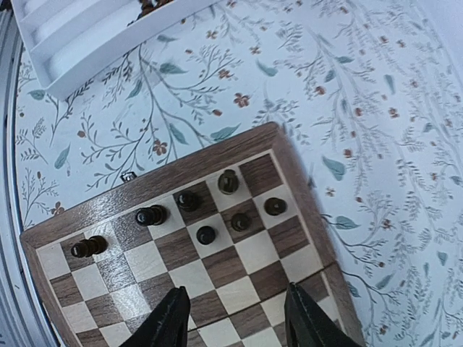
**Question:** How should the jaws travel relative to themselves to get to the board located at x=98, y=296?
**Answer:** 12.3 centimeters left / 9.3 centimeters down / 5.5 centimeters forward.

